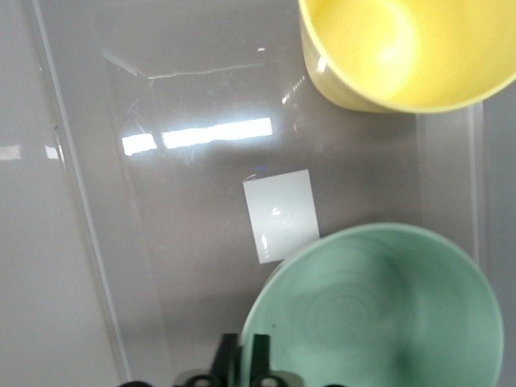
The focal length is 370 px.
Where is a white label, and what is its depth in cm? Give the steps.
Pixel: (282, 214)
Edges: (250, 223), (316, 210)
Size in pixels = √((316 - 250)² + (223 - 210)²) = 67 px
Real size ≈ 3.6 cm
Distance = focal length × real size / size in pixels = 370 × 3.6 / 67 = 19.9 cm
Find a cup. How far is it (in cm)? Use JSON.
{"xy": [427, 47], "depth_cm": 16.9}
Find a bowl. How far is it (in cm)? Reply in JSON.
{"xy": [389, 331], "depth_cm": 20.5}
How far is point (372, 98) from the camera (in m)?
0.108
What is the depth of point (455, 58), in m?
0.149
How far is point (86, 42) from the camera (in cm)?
18.3
